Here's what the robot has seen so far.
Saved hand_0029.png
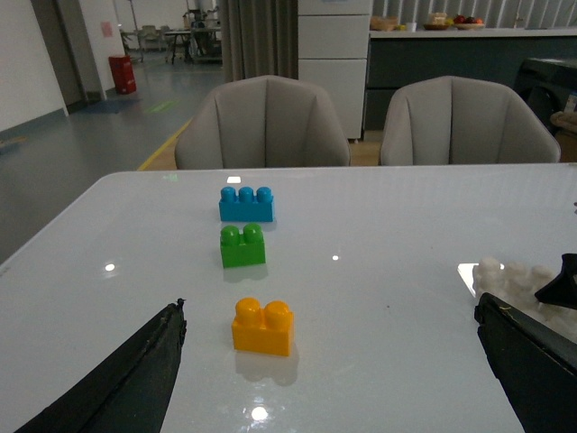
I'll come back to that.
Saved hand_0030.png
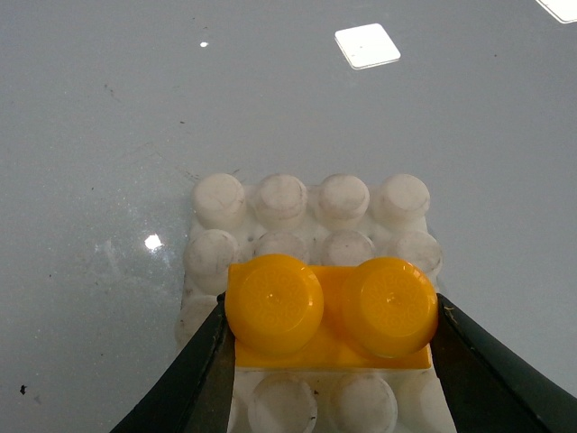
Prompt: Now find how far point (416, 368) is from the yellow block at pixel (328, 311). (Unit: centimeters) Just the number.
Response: 2.7

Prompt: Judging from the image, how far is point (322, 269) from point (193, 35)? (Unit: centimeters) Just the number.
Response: 24.3

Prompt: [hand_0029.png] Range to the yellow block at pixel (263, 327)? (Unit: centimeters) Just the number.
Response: 38.2

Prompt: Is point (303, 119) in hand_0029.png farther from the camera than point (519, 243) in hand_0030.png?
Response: yes

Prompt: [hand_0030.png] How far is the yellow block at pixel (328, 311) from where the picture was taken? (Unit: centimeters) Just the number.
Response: 9.8

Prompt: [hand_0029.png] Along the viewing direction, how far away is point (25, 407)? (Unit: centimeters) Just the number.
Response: 35.8

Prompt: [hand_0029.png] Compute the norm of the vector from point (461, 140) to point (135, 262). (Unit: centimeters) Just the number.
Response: 93.6

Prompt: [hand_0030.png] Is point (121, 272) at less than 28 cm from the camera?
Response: yes

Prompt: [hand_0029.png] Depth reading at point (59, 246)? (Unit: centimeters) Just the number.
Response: 61.0

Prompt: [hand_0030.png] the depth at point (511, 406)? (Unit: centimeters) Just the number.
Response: 6.6

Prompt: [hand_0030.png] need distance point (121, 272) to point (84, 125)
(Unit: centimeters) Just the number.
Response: 10.7

